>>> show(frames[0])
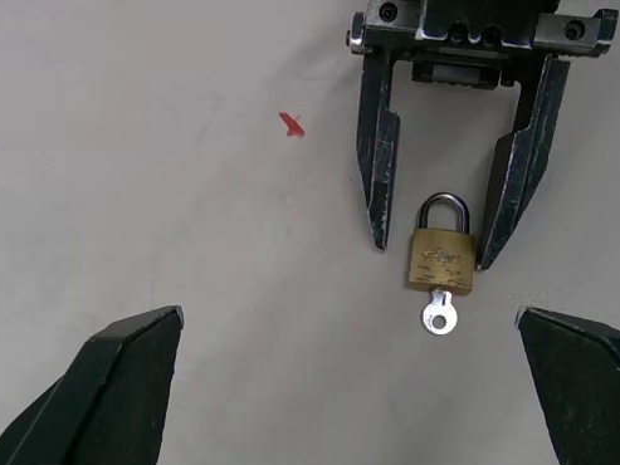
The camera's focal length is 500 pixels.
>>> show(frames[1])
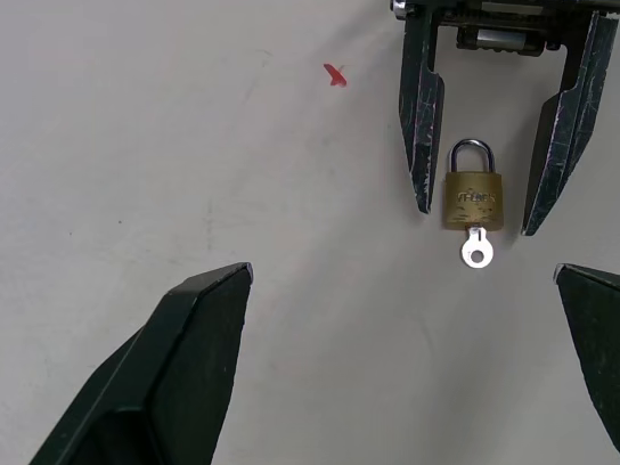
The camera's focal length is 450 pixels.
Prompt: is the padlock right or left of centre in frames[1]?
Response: right

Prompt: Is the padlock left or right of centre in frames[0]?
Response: right

